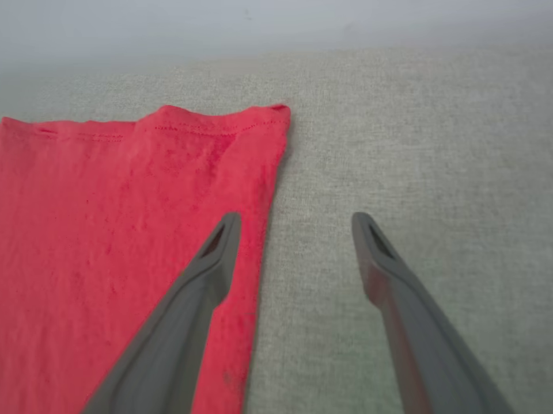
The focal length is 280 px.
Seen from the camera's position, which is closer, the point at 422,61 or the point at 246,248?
the point at 246,248

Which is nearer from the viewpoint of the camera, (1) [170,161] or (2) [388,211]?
(2) [388,211]

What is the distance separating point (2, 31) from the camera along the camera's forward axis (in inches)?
16.50

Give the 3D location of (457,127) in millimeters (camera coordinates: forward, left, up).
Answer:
(162, -109, 48)

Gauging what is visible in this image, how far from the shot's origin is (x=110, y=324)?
15.7cm

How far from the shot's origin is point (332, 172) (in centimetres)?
16.7

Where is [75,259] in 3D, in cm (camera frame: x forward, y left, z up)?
(17.9, 12.4, -3.3)

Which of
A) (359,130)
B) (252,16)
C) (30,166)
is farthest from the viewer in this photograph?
(252,16)

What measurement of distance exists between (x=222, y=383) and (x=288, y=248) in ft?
0.237

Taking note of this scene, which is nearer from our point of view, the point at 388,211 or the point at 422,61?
the point at 388,211

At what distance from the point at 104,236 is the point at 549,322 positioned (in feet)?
0.793

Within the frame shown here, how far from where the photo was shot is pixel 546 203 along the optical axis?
0.135 meters

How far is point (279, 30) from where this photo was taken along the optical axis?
35.8cm

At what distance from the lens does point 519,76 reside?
0.170 meters

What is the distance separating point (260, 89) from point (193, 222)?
111mm

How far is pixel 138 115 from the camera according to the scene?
0.224 meters

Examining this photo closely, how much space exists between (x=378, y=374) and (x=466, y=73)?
0.193m

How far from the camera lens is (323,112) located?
0.188 metres

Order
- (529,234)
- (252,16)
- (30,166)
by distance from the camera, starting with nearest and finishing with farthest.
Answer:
(529,234) < (30,166) < (252,16)

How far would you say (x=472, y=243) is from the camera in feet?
0.443

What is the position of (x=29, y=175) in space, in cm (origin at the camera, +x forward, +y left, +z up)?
(22.1, 18.9, 2.5)

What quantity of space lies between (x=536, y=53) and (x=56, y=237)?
1.143 feet

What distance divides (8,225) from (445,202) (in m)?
0.288
